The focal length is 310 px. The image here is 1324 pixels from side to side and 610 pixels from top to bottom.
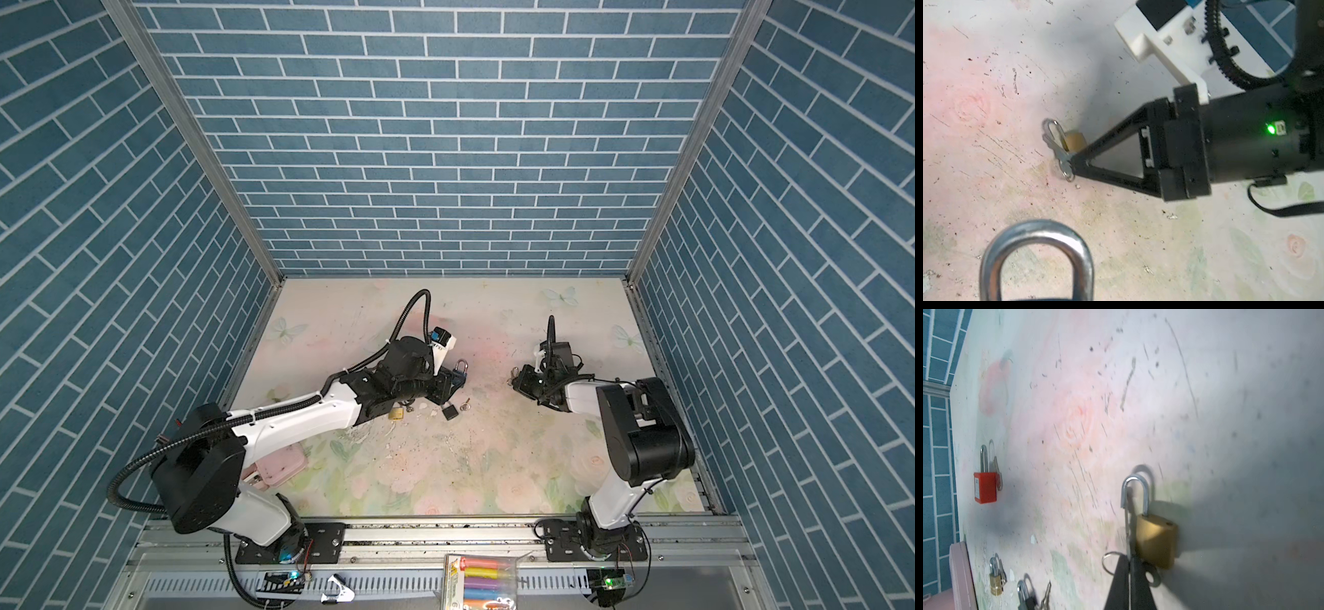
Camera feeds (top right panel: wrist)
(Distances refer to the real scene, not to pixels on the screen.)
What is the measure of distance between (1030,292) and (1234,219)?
0.236 m

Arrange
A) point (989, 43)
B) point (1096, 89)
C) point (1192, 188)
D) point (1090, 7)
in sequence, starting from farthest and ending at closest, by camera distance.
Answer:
point (1090, 7)
point (1096, 89)
point (989, 43)
point (1192, 188)

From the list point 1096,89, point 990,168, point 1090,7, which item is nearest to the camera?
point 990,168

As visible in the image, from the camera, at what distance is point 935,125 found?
0.228m

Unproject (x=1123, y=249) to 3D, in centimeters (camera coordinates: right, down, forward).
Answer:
(-0.2, 8.1, 27.7)

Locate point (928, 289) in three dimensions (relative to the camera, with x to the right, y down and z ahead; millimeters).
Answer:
(-129, 87, 178)

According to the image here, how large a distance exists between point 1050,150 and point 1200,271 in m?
0.174

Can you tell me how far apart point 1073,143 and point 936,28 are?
0.165m

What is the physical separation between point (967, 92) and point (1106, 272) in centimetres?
18.9

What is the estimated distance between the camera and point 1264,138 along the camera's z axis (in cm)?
22.6

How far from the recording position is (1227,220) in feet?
1.189

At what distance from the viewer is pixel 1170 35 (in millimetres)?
252

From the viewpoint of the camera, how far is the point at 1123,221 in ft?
0.950

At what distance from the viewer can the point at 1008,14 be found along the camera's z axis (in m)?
0.324

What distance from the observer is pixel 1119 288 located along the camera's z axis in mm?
259

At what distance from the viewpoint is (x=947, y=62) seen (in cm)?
25.9

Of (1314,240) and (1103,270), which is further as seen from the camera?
(1314,240)

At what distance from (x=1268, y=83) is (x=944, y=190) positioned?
23.8 cm

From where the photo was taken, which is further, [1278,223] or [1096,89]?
[1278,223]

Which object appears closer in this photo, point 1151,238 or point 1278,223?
point 1151,238

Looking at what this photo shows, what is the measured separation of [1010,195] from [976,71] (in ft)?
0.386

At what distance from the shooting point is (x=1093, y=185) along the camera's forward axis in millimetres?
288

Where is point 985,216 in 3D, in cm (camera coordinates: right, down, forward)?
(-10.6, 4.7, 22.1)
